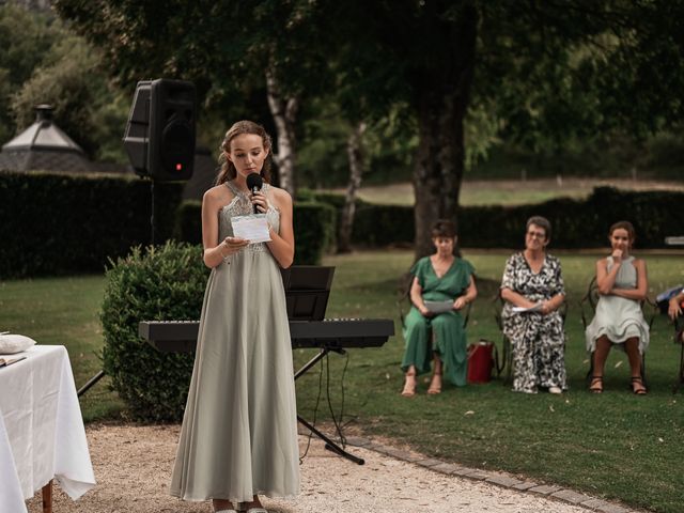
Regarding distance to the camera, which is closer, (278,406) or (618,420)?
(278,406)

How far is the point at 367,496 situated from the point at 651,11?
13.3 metres

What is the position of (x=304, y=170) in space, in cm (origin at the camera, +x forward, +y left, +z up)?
(6356, 232, 525)

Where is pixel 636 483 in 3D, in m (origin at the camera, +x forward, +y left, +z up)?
(6.18, -1.75, -1.35)

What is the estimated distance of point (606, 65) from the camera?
805 inches

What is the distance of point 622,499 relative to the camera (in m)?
5.89

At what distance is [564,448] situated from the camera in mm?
7160

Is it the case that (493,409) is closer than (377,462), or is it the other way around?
(377,462)

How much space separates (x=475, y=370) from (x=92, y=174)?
14.7 meters

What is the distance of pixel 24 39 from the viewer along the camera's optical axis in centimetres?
1068

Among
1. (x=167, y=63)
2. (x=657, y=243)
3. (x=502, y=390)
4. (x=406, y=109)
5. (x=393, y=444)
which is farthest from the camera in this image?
(x=657, y=243)

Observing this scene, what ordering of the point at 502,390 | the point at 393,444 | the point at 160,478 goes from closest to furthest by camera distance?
1. the point at 160,478
2. the point at 393,444
3. the point at 502,390

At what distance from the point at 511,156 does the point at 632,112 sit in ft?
158

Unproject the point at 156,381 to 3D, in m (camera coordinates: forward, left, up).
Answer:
(7.76, 1.38, -0.93)

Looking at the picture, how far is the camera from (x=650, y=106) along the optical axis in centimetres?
1931

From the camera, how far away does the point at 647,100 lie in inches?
776

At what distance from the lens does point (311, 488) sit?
6.05 meters

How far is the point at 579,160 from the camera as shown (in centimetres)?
6400

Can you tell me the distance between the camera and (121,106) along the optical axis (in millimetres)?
25984

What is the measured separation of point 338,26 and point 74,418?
537 inches

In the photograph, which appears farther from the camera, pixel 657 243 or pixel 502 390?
pixel 657 243

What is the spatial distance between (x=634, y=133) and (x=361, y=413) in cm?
1468

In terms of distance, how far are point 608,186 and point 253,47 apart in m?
22.8
